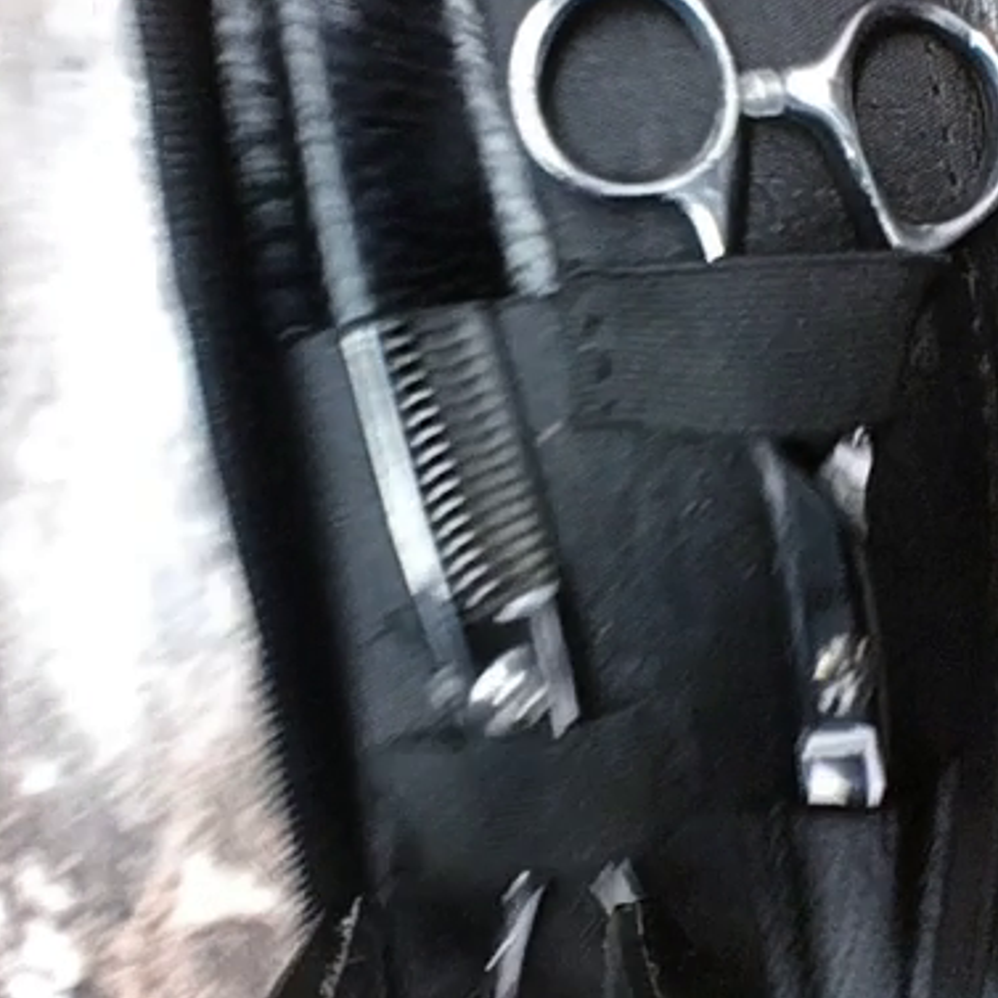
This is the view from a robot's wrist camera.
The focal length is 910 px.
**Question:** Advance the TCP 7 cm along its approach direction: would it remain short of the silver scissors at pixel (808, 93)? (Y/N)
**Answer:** N.

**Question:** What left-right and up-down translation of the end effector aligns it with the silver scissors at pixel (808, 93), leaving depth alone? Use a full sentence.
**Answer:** To face the silver scissors at pixel (808, 93) head-on, the hand should translate 3 cm to the right and 9 cm up.

